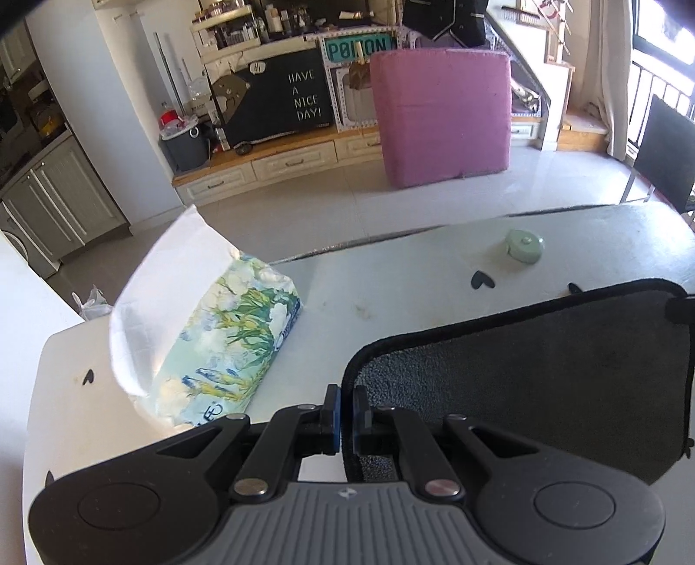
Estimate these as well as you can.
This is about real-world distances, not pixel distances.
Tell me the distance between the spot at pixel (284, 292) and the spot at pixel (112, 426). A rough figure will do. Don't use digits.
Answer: ten inches
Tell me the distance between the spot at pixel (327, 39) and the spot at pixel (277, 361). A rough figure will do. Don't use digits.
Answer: sixty-three inches
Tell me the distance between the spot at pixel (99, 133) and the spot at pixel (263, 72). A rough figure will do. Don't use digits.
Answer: thirty-eight inches
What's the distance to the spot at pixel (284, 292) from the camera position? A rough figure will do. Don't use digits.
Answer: eleven inches
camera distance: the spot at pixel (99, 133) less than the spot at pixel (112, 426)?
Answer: no
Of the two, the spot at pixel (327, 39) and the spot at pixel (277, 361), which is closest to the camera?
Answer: the spot at pixel (277, 361)
